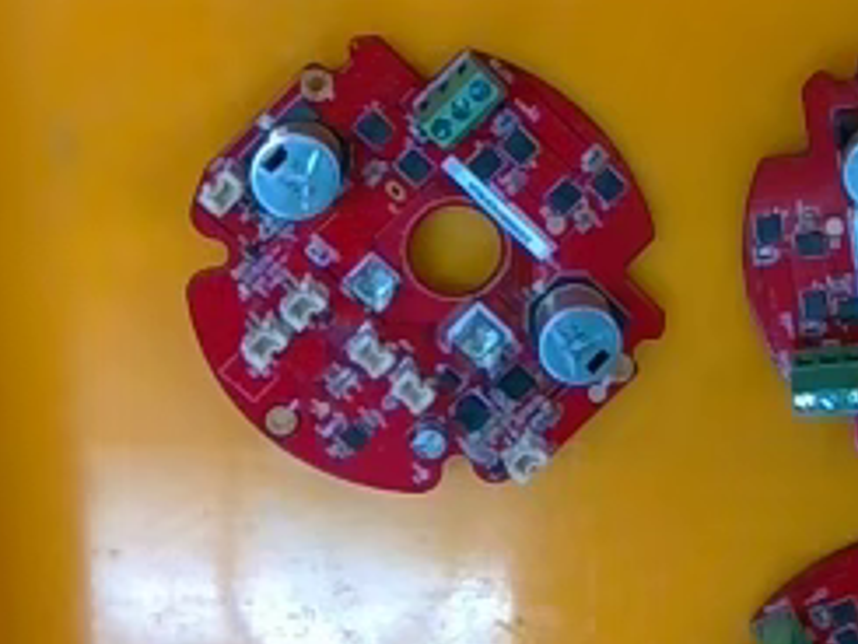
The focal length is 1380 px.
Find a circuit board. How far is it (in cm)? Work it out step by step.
Location: (316, 309)
Endpoints: (261, 429), (578, 112)
Size in the image = sqrt((578 - 261)^2 + (429 - 112)^2) = 448 px
Actual size: about 9.1 cm
Depth = focal length * actual size / size in the image = 1380 * 9.1 / 448 = 28.0 cm
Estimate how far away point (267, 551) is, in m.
0.307
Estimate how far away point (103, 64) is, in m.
0.268
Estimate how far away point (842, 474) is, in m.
0.302
